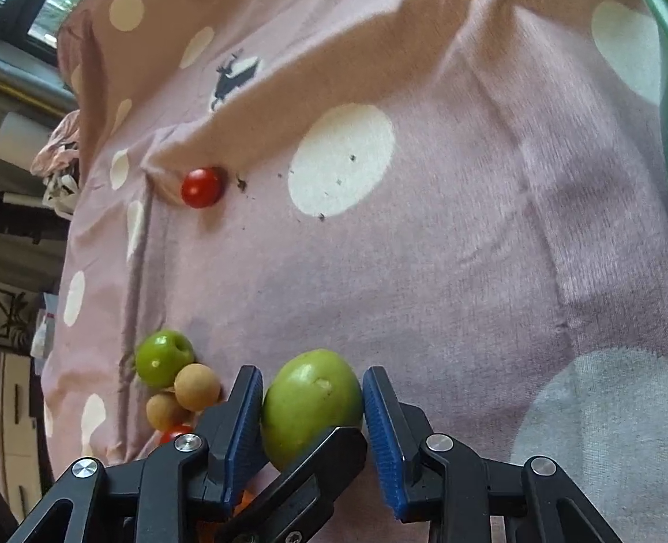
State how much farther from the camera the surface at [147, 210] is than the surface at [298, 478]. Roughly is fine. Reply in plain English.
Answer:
My estimate is 162 mm.
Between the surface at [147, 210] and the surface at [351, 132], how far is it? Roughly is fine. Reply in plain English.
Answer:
My estimate is 165 mm.
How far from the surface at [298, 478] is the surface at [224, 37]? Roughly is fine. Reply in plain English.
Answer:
Looks like 424 mm.
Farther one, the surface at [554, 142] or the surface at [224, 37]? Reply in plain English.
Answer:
The surface at [224, 37] is further away.
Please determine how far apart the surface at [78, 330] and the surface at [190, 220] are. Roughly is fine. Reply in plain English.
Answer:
That's roughly 221 mm.
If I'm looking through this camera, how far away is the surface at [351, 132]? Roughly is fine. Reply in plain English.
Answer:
The camera is 184 mm from the surface at [351, 132].
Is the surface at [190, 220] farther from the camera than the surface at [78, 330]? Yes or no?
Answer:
no
